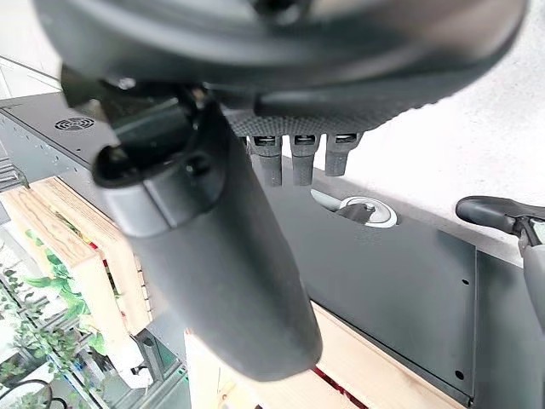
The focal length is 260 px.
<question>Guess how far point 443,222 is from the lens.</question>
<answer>0.609 meters.</answer>
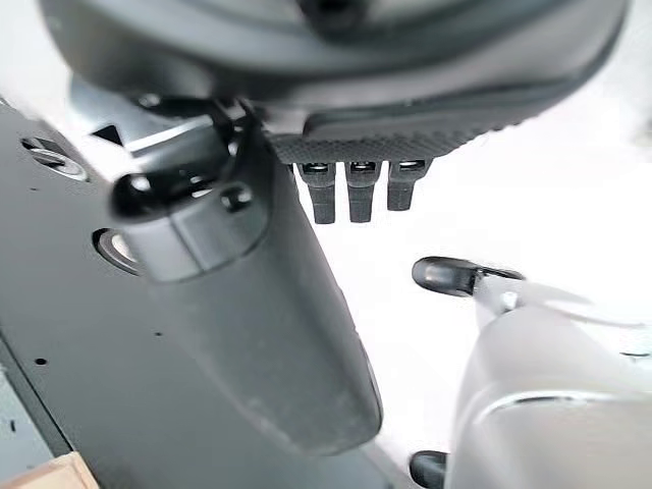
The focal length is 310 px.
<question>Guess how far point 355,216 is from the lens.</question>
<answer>0.176 meters.</answer>
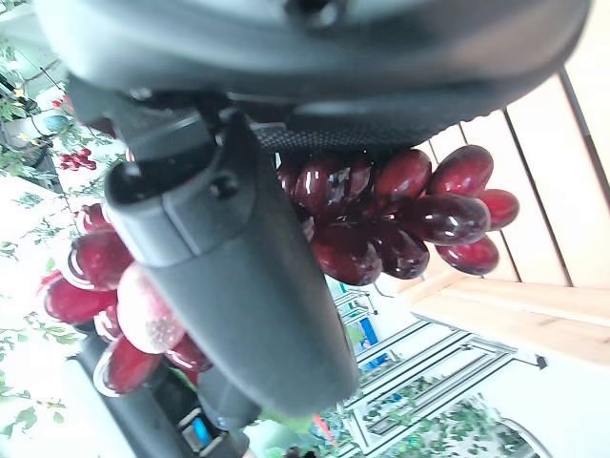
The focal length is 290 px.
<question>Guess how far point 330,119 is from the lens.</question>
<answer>0.065 meters.</answer>
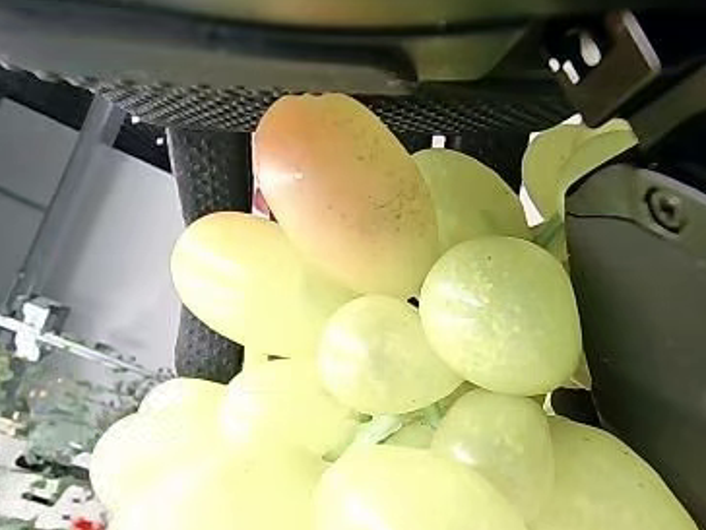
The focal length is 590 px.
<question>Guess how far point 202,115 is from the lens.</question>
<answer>0.087 meters.</answer>
